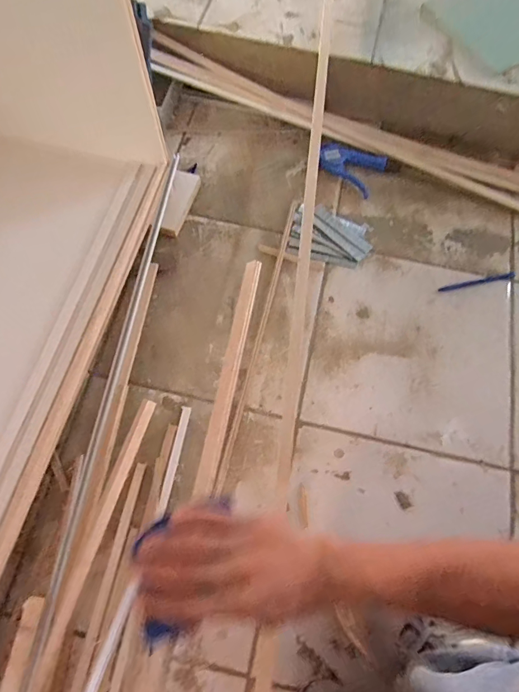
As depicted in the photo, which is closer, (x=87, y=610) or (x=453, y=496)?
(x=87, y=610)

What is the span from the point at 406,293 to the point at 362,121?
0.356 meters

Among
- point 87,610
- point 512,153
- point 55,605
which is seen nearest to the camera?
point 55,605

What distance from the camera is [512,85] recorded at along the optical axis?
25.14 inches

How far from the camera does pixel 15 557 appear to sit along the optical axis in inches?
18.76

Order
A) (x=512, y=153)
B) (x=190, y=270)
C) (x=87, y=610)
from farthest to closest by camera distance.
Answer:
(x=512, y=153) → (x=190, y=270) → (x=87, y=610)

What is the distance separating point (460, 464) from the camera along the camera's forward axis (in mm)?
538

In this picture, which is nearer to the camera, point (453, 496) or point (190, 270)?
point (453, 496)

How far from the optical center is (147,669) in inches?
17.79

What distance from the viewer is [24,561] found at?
0.480 meters

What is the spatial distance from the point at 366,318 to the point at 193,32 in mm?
567

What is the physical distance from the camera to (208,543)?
0.325 meters

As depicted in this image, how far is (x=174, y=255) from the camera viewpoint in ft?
2.070

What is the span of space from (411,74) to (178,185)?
436mm

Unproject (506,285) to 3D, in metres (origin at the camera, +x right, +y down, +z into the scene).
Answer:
(0.402, -0.098, 0.640)

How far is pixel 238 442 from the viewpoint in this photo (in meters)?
0.535

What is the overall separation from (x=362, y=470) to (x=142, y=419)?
0.974 ft

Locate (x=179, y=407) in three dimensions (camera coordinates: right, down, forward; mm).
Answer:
(-112, 87, 551)

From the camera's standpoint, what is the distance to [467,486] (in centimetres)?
52.8

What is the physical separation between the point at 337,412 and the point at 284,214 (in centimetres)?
34.5

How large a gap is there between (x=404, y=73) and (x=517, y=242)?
34.3 cm

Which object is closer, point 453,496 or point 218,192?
point 453,496

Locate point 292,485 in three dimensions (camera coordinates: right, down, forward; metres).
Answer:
(0.044, 0.185, 0.519)
